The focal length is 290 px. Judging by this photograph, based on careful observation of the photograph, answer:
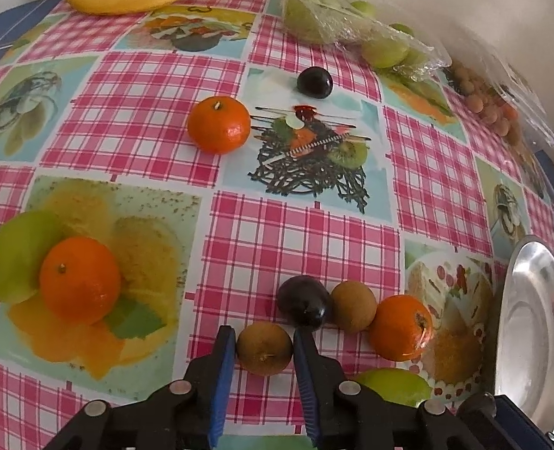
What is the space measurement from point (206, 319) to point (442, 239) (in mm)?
180

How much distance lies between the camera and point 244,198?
163 mm

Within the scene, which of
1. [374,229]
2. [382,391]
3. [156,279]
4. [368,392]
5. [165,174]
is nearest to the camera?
[368,392]

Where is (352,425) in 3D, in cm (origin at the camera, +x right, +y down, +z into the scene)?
(2.2, 5.5, 6.3)

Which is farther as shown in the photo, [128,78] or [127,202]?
[128,78]

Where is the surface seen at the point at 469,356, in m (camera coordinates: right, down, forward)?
(0.151, 0.095, 0.165)

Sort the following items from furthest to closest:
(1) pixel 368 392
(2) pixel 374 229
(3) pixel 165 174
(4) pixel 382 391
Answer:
1. (2) pixel 374 229
2. (3) pixel 165 174
3. (4) pixel 382 391
4. (1) pixel 368 392

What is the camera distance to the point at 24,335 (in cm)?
9.9

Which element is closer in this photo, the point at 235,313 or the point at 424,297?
the point at 235,313

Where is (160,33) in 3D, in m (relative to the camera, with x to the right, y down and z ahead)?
(-0.105, -0.187, 0.208)

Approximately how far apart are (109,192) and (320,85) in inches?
6.46

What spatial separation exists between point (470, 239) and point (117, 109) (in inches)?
11.69

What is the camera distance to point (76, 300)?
0.094 meters

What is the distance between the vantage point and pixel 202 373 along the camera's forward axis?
0.083 metres

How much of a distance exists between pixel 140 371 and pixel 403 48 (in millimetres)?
332

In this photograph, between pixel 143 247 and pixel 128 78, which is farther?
pixel 128 78

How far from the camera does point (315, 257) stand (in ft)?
0.527

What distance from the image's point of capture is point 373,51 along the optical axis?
0.779 feet

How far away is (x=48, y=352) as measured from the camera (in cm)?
10.1

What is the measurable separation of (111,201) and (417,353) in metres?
0.190

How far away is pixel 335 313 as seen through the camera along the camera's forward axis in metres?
0.136

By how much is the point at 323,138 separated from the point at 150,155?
0.118 m

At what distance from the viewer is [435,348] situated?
160 millimetres
